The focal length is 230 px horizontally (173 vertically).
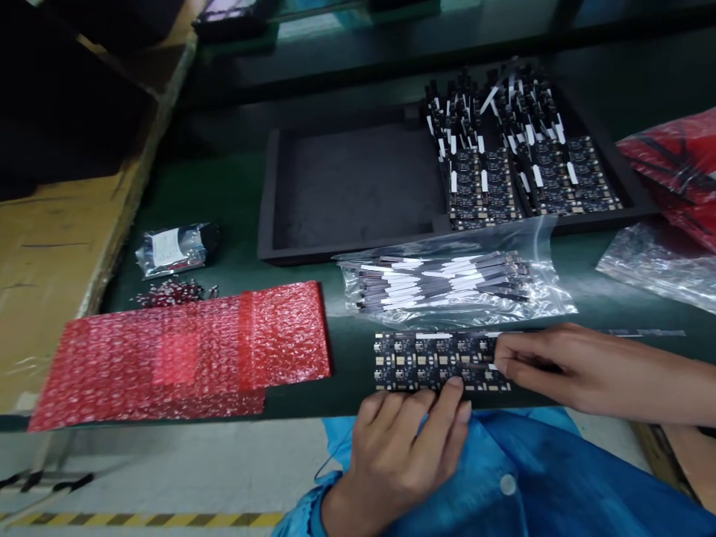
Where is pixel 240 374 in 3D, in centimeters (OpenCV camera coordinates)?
(-12.7, 15.7, 28.4)

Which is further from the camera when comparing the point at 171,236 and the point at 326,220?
the point at 171,236

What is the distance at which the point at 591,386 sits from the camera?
13.2 cm

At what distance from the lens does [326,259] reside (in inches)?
11.17

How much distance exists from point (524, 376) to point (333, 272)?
9.44 inches

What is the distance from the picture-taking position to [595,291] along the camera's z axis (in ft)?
0.699

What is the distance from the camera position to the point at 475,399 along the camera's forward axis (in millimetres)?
217

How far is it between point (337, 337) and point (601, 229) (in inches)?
14.39

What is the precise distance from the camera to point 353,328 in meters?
0.271

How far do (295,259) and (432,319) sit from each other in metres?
0.183

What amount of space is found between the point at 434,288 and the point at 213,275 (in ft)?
0.985

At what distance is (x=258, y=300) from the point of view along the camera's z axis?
1.009ft

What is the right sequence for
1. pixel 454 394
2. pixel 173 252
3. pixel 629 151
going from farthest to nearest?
pixel 173 252 > pixel 629 151 > pixel 454 394

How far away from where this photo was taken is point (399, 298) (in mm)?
265

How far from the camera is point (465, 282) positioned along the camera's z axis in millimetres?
250

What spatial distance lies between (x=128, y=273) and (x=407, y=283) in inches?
16.40

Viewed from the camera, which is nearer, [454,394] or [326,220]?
[454,394]

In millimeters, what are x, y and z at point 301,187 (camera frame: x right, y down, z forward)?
(-78, -155, 349)

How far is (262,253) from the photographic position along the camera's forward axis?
11.34 inches

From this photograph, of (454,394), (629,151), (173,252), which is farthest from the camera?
(173,252)

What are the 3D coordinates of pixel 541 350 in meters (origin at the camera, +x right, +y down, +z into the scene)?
(0.140, 0.083, 0.159)

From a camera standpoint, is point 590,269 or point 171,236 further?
point 171,236

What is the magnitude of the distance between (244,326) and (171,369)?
0.112m
